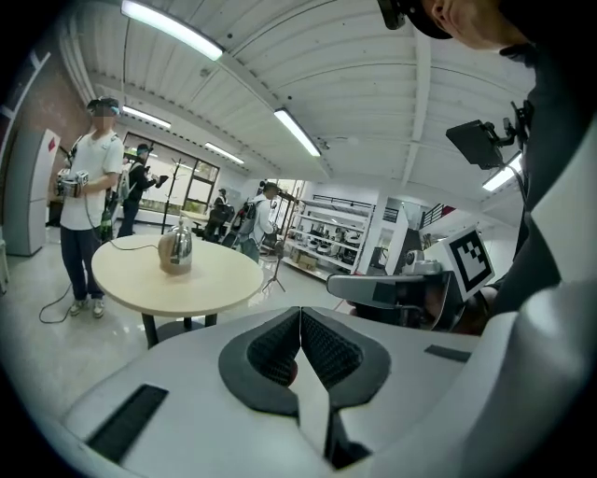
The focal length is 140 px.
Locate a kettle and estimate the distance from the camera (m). (175, 247), 0.52 m
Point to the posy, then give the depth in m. no posy visible
